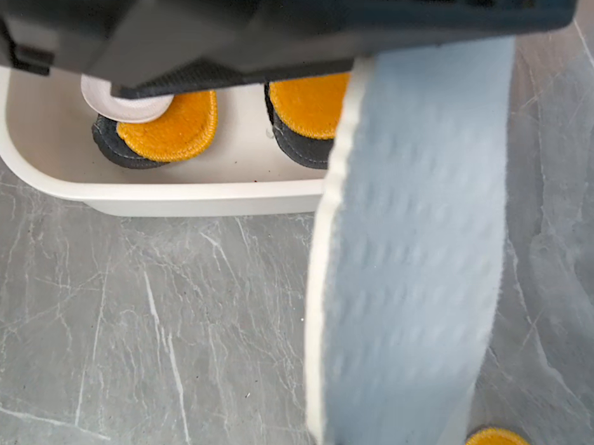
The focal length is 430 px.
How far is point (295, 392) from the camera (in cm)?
26.1
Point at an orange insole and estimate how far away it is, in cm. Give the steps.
Pixel: (176, 137)
Endpoints: (133, 150), (216, 111)
Apparent size = sqrt((216 - 133)**2 + (150 - 111)**2) = 92 px
True size ~ 5.6 cm
Depth = focal length * true size / apparent size = 430 * 5.6 / 92 = 26.2 cm
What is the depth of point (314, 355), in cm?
8.5
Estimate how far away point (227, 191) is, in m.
0.219
